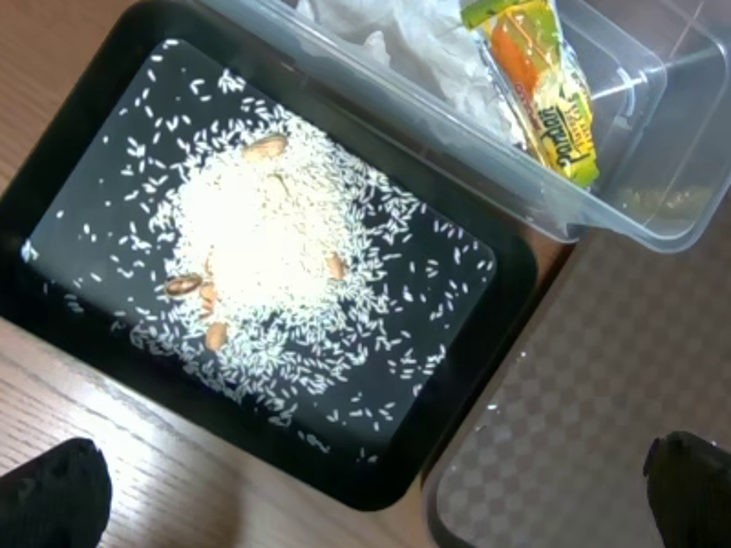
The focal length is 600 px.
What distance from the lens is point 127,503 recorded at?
1.195ft

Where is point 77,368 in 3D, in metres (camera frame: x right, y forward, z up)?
(-0.169, 0.351, -0.055)

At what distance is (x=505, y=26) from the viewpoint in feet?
1.07

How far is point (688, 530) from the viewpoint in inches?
3.41

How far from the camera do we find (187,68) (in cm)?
34.0

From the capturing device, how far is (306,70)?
0.34 meters

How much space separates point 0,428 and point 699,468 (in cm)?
37.5

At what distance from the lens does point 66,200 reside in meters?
0.34

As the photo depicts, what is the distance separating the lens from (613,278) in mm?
401

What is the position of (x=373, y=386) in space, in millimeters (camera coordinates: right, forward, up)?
(5, 377, -71)

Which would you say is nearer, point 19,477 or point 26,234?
point 19,477

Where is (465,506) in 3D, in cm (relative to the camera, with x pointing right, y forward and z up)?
(6.6, 39.7, -15.5)

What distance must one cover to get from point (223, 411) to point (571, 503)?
244mm

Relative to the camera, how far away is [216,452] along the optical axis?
1.211 ft

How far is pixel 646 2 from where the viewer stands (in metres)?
0.33

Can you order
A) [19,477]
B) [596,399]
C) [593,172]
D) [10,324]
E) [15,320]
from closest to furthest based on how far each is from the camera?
[19,477] → [15,320] → [10,324] → [593,172] → [596,399]

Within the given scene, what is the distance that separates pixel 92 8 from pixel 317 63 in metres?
0.13

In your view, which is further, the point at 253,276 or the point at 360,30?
the point at 253,276

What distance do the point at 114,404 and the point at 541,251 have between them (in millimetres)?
284

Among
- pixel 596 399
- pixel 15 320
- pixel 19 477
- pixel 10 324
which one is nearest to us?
pixel 19 477

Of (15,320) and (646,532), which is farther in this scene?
(646,532)

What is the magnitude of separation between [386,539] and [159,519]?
14.4 centimetres

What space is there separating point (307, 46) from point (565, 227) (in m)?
0.20
